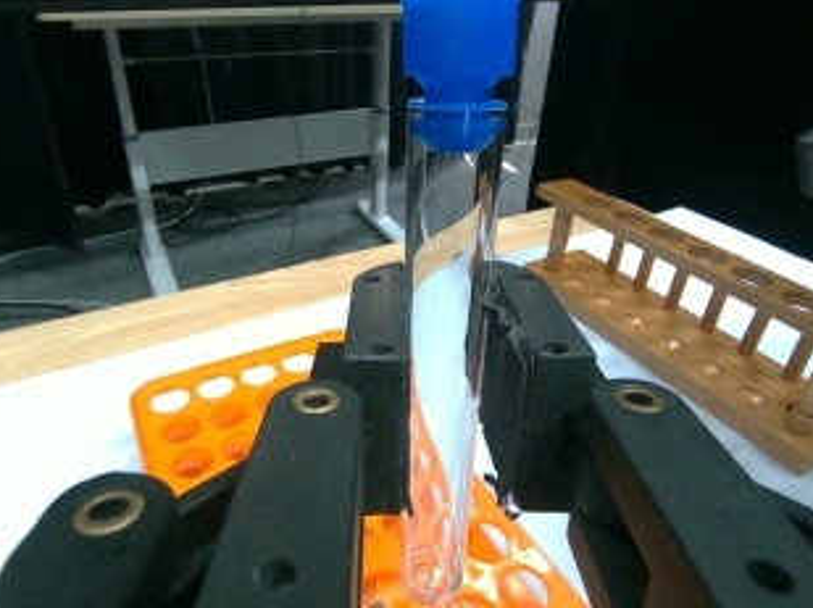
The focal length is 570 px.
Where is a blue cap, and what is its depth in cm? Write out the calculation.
Position in the image: (461, 19)
Edge pixels: (403, 69), (514, 69)
Size in pixels = 514 - 403 = 111 px
Physical size ~ 1.3 cm
Depth = focal length * physical size / size in pixels = 570 * 1.3 / 111 = 6.7 cm
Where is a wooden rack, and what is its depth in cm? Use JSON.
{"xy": [782, 406], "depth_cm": 34.0}
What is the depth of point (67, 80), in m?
1.827
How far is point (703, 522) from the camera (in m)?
0.052
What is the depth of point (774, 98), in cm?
100.7
